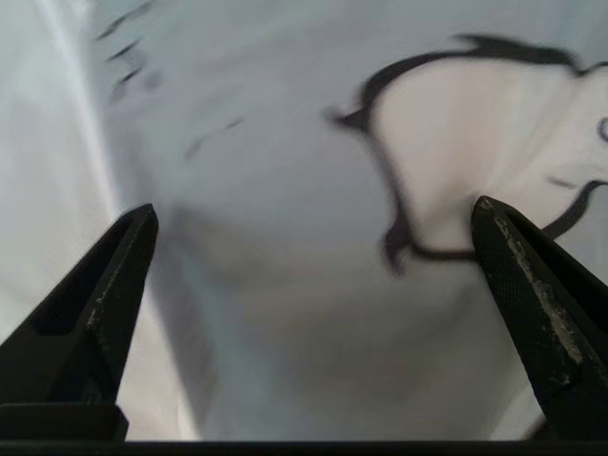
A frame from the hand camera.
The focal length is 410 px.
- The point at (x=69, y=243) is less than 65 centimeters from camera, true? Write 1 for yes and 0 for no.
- 1
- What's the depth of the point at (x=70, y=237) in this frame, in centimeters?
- 27.6 centimeters.
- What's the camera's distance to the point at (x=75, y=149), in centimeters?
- 28.9 centimeters.
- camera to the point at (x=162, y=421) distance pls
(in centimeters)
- 28.2 centimeters.
